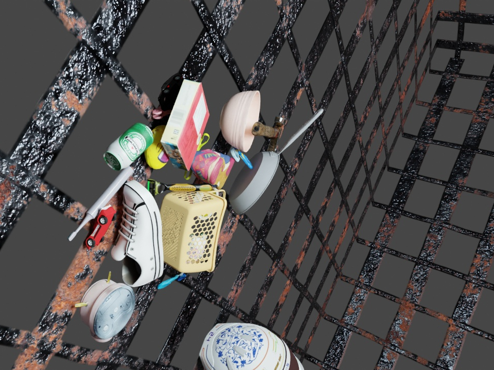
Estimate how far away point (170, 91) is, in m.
0.944
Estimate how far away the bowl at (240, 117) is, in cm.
116.3
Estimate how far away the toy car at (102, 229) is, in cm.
91.0
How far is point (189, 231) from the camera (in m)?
1.048
